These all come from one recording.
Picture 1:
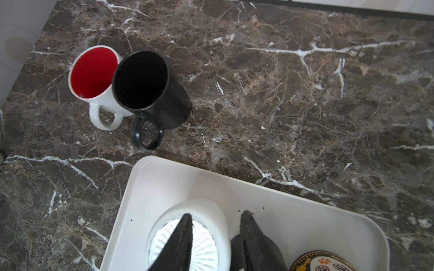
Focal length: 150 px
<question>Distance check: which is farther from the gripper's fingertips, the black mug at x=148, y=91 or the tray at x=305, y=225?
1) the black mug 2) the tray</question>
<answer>1</answer>
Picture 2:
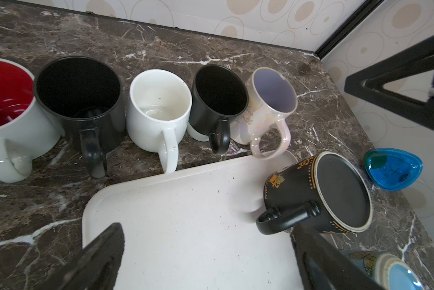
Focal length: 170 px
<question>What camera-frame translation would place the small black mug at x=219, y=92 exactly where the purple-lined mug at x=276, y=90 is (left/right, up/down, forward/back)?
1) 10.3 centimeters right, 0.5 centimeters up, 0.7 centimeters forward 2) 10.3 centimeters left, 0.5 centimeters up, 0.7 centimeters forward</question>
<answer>1</answer>
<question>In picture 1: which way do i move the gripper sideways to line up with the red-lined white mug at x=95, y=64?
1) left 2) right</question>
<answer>1</answer>
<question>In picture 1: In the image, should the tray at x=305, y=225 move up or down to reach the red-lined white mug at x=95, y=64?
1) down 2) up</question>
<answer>2</answer>
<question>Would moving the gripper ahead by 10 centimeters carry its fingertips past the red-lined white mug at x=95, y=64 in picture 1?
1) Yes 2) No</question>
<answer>2</answer>
